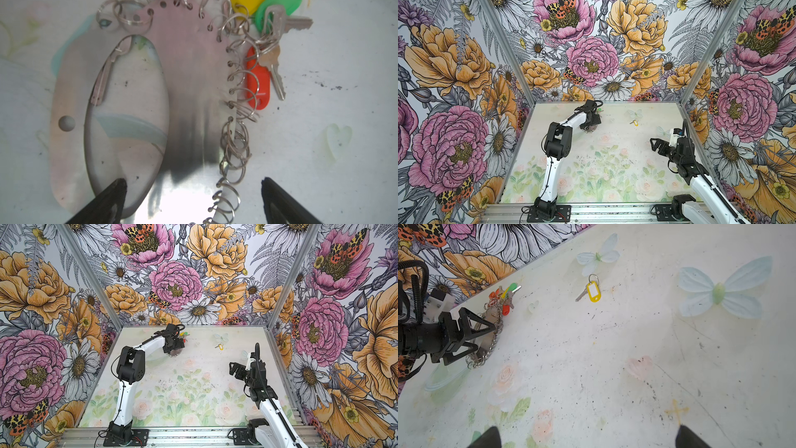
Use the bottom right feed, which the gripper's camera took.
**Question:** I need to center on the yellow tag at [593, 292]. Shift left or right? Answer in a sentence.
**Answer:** To center on the yellow tag at [593, 292], the arm must translate right.

